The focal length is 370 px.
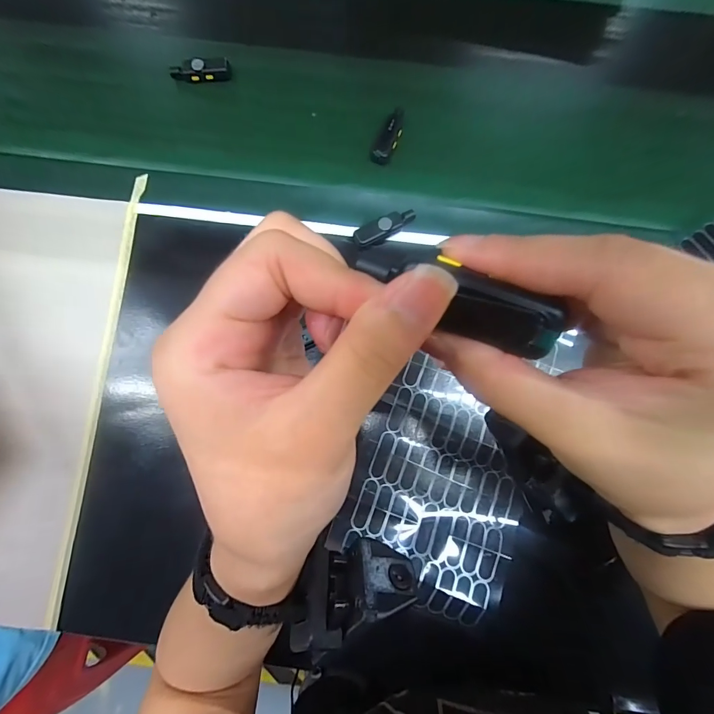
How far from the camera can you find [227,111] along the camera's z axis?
371 mm

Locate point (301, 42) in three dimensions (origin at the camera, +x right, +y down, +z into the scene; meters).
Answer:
(-0.110, -0.628, 0.729)

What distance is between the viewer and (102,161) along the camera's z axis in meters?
0.349

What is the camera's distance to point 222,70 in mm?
362

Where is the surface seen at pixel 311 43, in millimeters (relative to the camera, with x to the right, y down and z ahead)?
(-90, -617, 719)

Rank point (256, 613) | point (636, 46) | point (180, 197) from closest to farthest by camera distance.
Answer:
point (256, 613) → point (180, 197) → point (636, 46)

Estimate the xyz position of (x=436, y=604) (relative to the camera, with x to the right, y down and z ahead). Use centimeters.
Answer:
(6.2, 19.5, 28.7)

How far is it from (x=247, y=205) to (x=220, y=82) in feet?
0.492

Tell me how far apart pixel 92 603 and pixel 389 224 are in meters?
0.418

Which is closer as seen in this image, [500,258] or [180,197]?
[500,258]

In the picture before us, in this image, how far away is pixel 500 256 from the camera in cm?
9.1

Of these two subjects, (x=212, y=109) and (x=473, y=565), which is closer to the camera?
(x=473, y=565)

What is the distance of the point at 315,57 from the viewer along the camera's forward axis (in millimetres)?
396

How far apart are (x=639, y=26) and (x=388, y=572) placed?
159.3cm

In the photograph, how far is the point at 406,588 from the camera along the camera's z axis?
15.6 cm

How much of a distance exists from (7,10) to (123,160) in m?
0.714

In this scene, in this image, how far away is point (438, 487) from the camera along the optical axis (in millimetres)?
306

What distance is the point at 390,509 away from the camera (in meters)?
0.300

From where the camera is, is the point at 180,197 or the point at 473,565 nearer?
the point at 473,565

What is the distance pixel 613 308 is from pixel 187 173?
15.25 inches

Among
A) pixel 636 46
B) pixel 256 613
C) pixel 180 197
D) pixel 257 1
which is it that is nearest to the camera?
pixel 256 613

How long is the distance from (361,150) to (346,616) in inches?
14.72

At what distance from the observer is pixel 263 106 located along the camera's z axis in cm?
37.4
